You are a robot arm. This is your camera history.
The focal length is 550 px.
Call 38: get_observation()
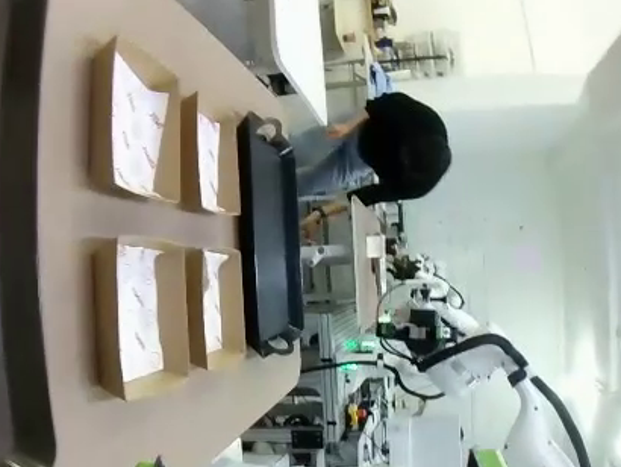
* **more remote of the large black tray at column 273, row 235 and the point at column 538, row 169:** the point at column 538, row 169
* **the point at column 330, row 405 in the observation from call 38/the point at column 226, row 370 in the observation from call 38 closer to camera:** the point at column 226, row 370 in the observation from call 38
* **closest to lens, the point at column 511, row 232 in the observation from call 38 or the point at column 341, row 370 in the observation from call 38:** the point at column 341, row 370 in the observation from call 38
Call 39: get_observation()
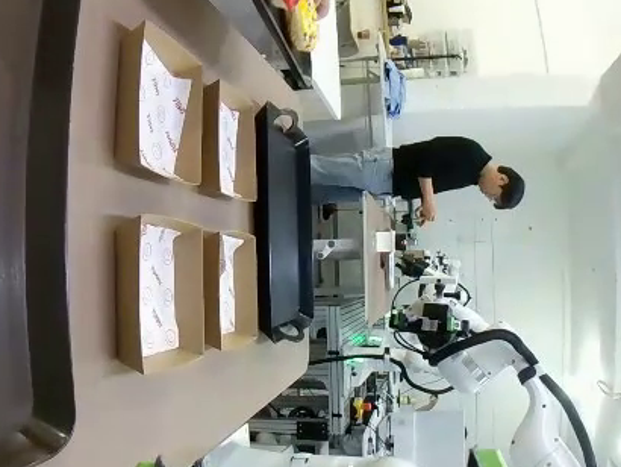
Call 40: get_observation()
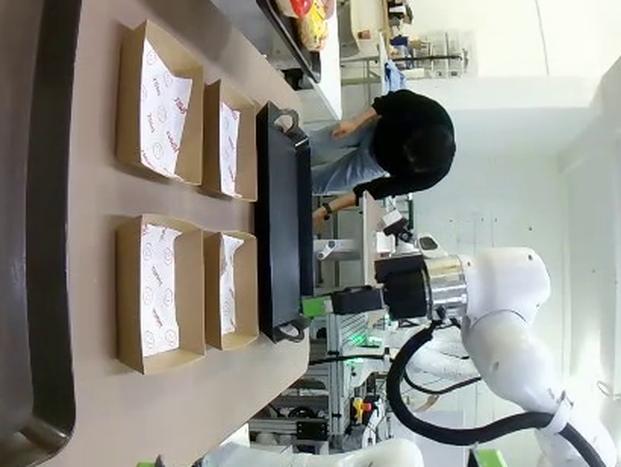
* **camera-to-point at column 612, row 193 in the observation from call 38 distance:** 361 cm
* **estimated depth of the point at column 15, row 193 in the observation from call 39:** 35 cm
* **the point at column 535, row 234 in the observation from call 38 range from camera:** 449 cm
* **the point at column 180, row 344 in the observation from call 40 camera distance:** 58 cm
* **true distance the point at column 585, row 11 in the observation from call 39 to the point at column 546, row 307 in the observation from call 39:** 263 cm
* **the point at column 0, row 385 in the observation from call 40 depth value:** 32 cm
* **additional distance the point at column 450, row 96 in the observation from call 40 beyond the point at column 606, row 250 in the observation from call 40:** 70 cm
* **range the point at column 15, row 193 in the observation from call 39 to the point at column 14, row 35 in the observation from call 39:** 12 cm
